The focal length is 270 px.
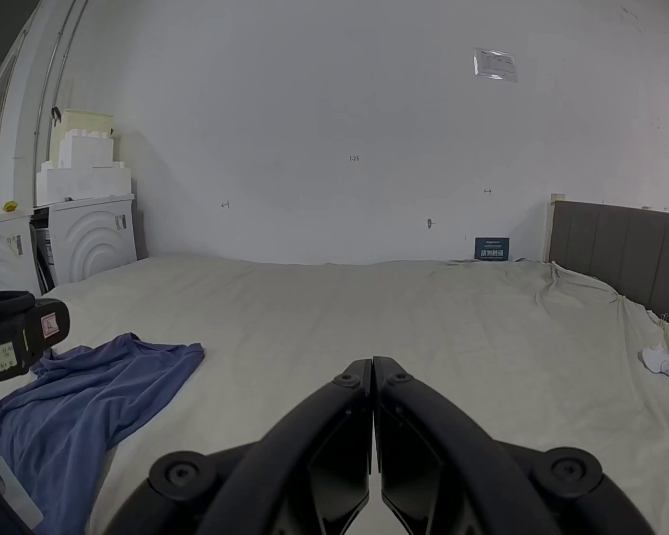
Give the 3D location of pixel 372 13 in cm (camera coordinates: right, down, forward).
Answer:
(12.3, -119.0, 89.8)

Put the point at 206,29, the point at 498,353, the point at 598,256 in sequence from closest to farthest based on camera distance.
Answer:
1. the point at 498,353
2. the point at 598,256
3. the point at 206,29

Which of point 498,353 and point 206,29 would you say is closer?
point 498,353

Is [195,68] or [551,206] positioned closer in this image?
[551,206]

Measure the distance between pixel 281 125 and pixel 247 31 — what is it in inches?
23.88

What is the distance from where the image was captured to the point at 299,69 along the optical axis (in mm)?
1037

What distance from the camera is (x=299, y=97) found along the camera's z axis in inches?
42.39

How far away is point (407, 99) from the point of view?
1.00 m

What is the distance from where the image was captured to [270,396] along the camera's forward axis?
40.4 centimetres

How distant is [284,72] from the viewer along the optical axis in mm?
1051

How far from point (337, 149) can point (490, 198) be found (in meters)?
0.72

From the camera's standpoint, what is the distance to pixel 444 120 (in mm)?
1000

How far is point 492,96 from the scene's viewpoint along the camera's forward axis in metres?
0.92

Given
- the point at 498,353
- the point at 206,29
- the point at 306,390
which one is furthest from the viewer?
the point at 206,29

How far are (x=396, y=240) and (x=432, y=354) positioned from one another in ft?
2.48

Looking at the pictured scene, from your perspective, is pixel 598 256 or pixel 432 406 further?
pixel 598 256

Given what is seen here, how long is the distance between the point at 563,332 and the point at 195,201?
5.172ft

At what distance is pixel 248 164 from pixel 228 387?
106.0 centimetres

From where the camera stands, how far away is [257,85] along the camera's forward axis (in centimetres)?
108.9

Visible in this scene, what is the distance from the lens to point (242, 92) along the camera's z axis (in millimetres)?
1108

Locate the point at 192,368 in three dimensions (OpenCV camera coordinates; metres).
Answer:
(-0.268, 0.189, 0.453)

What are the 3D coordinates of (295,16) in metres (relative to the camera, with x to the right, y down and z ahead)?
(-0.254, -1.214, 0.955)

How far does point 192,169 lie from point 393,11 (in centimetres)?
127.7
